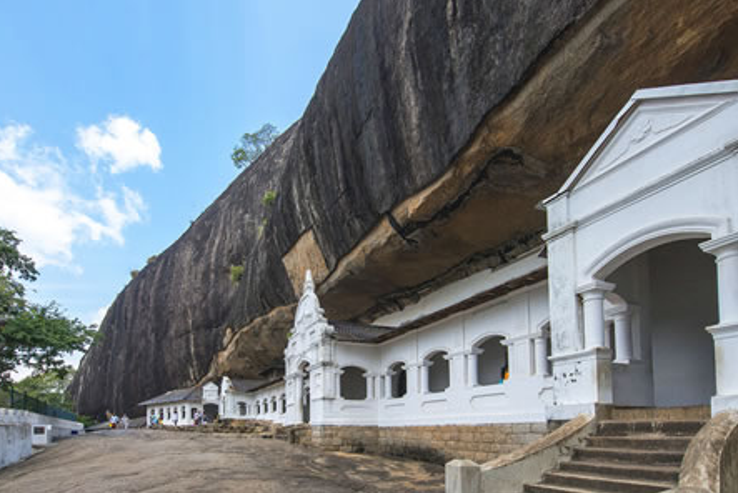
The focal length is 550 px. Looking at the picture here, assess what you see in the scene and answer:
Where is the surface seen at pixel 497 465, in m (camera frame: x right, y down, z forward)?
(1.70, 2.92, 7.31)

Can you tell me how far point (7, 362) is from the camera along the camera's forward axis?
22230 mm

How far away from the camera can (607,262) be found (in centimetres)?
843

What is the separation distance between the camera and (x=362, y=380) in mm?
21575

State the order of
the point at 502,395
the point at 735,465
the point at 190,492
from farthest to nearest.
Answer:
the point at 502,395 → the point at 190,492 → the point at 735,465

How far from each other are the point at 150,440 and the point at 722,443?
19.0 m

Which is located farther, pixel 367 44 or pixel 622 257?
pixel 367 44

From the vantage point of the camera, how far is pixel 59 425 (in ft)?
98.0

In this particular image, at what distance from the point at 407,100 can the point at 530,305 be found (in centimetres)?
592

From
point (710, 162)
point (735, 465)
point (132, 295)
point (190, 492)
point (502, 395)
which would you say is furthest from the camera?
point (132, 295)

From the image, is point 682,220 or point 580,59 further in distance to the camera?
point 580,59

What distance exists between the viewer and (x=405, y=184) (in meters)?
15.3

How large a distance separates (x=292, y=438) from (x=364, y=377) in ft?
11.9

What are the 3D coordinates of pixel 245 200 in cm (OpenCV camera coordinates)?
(-898, -329, 3972)

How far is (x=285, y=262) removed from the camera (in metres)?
24.5

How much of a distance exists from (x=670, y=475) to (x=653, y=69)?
7.00 metres

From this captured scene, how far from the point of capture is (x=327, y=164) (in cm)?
1901

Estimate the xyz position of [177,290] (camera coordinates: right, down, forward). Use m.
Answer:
(-15.56, 3.59, 43.64)

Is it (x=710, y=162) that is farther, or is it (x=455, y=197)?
(x=455, y=197)

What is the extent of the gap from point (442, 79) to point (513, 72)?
2.23m

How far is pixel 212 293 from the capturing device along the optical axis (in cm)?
4006

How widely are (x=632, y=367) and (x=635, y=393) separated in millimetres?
456

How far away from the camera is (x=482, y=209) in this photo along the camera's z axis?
14562 millimetres
